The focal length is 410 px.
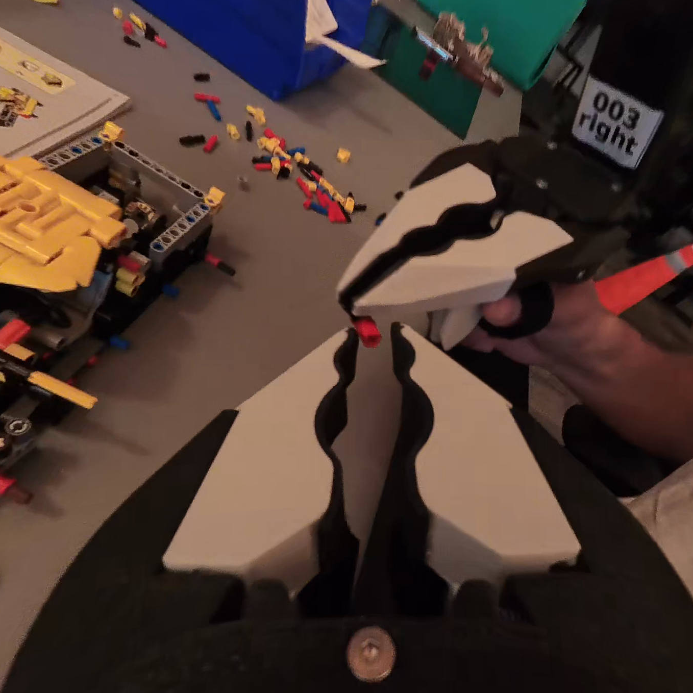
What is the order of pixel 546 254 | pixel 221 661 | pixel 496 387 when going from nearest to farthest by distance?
1. pixel 221 661
2. pixel 546 254
3. pixel 496 387

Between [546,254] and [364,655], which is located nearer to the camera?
[364,655]

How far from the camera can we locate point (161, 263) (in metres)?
0.233

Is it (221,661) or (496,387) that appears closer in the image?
(221,661)

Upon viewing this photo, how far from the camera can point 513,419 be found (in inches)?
3.49

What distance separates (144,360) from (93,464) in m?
0.060

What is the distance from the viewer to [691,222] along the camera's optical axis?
302.4cm

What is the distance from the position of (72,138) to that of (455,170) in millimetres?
264

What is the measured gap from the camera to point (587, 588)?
0.056m

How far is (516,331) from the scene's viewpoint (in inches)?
7.75

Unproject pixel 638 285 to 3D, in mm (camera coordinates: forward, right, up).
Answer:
(2002, 1497, 308)

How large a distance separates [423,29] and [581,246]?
1.140 meters

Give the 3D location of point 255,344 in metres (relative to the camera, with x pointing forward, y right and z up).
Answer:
(0.268, -0.057, 0.000)

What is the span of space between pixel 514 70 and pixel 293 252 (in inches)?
47.39

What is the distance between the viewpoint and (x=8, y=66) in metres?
0.315

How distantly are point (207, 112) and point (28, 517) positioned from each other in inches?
14.08

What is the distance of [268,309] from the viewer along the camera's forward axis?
28.9cm

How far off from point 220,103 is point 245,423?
1.361 feet

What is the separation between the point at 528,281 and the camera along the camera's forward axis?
0.532ft

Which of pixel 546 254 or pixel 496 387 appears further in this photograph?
pixel 496 387

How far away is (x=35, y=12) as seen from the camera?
36.8 centimetres

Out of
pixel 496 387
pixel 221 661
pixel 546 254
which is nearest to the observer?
pixel 221 661

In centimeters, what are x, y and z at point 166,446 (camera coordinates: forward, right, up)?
(20.8, -8.8, -5.0)
